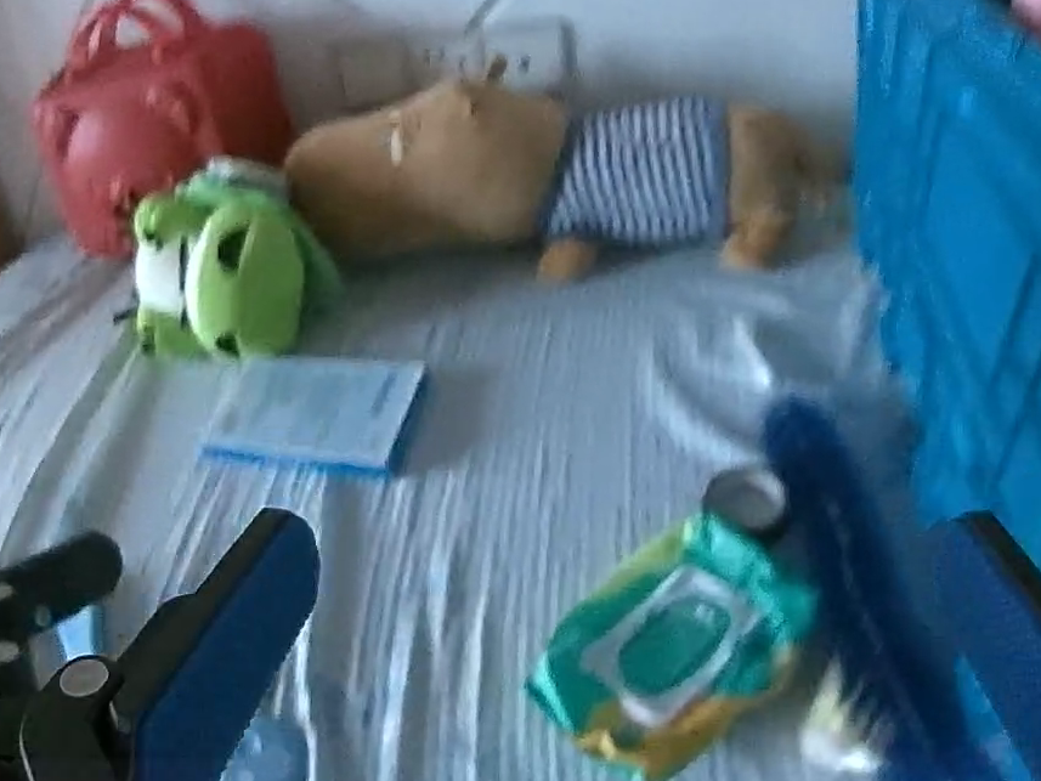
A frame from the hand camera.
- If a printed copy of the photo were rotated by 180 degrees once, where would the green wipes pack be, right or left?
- left
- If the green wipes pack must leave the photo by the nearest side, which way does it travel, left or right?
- right
